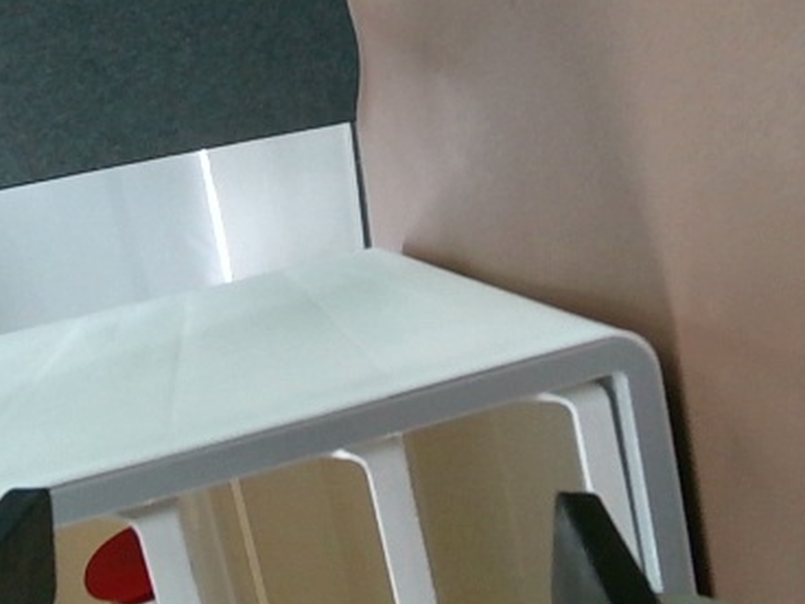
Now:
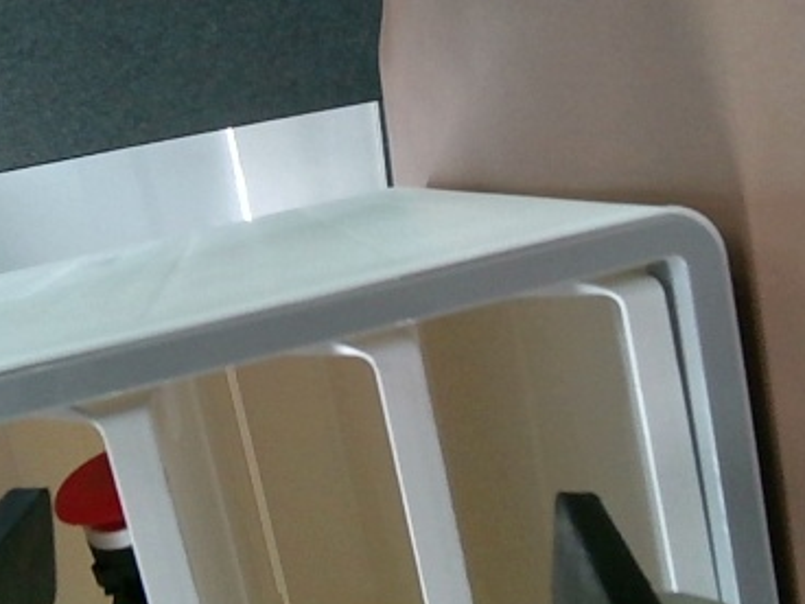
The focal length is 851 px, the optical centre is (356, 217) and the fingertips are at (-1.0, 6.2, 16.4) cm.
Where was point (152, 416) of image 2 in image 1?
[178, 514]
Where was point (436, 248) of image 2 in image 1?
[420, 361]
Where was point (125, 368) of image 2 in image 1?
[158, 479]
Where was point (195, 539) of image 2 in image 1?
out of view
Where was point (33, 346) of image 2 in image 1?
[71, 457]
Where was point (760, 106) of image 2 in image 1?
[683, 249]
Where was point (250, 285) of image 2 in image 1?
[258, 389]
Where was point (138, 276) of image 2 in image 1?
[148, 361]
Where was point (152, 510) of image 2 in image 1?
[179, 595]
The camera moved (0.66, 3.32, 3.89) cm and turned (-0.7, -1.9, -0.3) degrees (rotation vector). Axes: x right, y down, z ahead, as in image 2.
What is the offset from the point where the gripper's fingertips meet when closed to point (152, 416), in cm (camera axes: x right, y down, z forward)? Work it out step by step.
Match in image 1: (178, 514)
Lens distortion: small
With the camera's turn undone = (178, 514) rotated by (0.7, 1.9, 0.3) degrees = (206, 500)
Parallax in y = 500 - 416 = 84 px
Pixels from centre = 500 - 217 = 283 px
Depth = (focal length · move down - pixels from centre · move ahead) / parallax = (851 · 3.32 - 283 · 3.89) / 84 = (2825.32 - 1100.87) / 84 = 1724.45 / 84 = 20.5 cm
Right of the camera = (x - centre x) · depth / focal length = (152 - 356) · 20.5 / 851 = -4.9 cm
Down from the camera = (y - centre y) · depth / focal length = (416 - 217) · 20.5 / 851 = 4.8 cm
Offset = (right, down, depth) - fingertips = (-4.9, 4.8, 20.5) - (-1.0, 6.2, 16.4) = (-3.9, -1.4, 4.1) cm
Would the fingertips close on that exact spot? no
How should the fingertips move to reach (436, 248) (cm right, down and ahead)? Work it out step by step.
Match in image 1: (420, 361)
Lens distortion: small
With the camera's turn undone = (420, 361) rotated by (0.7, 1.9, 0.3) degrees = (448, 351)
Parallax in y = 351 - 248 = 103 px
Pixels from centre = 351 - 217 = 134 px
Depth = (focal length · move down - pixels from centre · move ahead) / parallax = (851 · 3.32 - 134 · 3.89) / 103 = (2825.32 - 521.26) / 103 = 2304.06 / 103 = 22.4 cm
Right of the camera = (x - centre x) · depth / focal length = (436 - 356) · 22.4 / 851 = 2.1 cm
Down from the camera = (y - centre y) · depth / focal length = (248 - 217) · 22.4 / 851 = 0.8 cm
Offset = (right, down, depth) - fingertips = (2.1, 0.8, 22.4) - (-1.0, 6.2, 16.4) = (3.1, -5.4, 6.0) cm
Would the fingertips close on that exact spot? no
